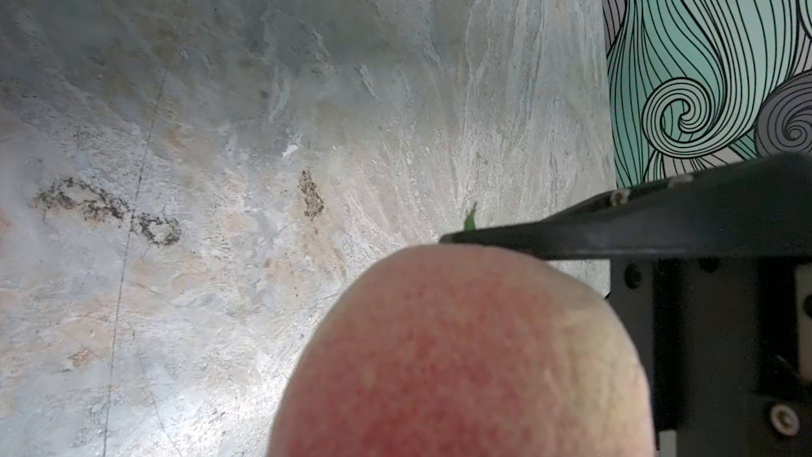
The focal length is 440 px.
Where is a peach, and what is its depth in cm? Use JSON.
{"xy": [458, 446], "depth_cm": 6.6}
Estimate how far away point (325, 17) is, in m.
0.287
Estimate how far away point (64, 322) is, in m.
0.195
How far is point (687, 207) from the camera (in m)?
0.105
